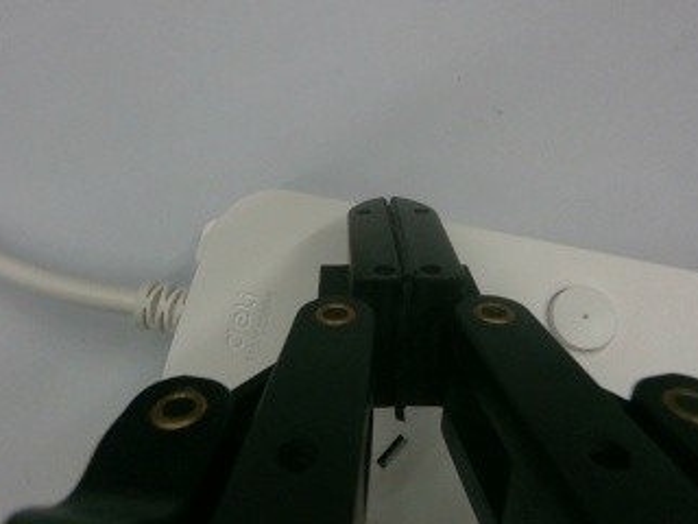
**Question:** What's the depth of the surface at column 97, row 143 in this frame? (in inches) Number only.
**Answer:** 6.4

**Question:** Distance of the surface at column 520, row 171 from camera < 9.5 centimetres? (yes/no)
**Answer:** no

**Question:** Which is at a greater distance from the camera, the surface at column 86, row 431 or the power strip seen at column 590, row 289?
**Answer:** surface at column 86, row 431

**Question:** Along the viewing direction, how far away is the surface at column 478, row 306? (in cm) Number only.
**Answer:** 7.5

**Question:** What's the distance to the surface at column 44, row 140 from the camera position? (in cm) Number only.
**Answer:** 16.3

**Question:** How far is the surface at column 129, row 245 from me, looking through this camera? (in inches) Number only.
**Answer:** 5.9

